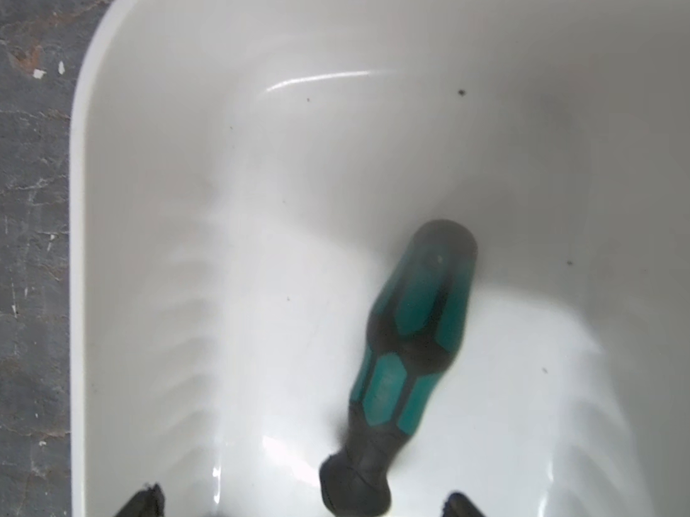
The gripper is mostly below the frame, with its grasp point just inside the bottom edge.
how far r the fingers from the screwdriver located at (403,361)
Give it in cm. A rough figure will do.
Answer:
5 cm
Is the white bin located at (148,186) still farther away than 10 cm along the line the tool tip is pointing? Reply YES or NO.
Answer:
NO
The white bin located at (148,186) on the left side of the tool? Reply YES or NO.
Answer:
YES
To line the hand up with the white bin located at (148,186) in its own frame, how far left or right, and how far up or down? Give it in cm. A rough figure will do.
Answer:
5 cm left, then 5 cm up
